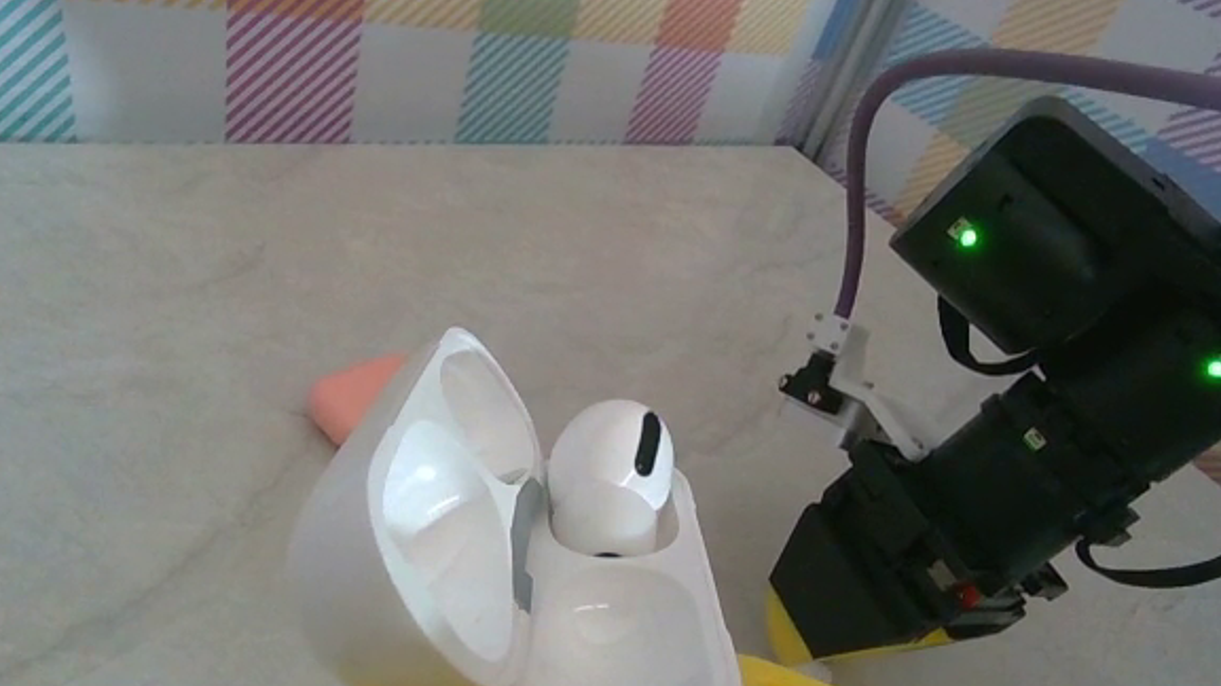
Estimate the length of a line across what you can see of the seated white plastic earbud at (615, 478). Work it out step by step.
Real span ≈ 1.5 cm
Opposite edges: (549, 478), (671, 478)
Span in the image = 671 - 549 = 122 px
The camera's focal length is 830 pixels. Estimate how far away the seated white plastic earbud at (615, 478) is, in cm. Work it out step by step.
Depth = focal length * real span / span in the image = 830 * 1.5 / 122 = 10.2 cm
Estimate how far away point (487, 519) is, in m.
0.079
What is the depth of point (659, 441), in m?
0.101
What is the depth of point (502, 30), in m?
0.630
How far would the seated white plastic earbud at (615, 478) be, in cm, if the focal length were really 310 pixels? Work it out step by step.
Depth = focal length * real span / span in the image = 310 * 1.5 / 122 = 3.8 cm
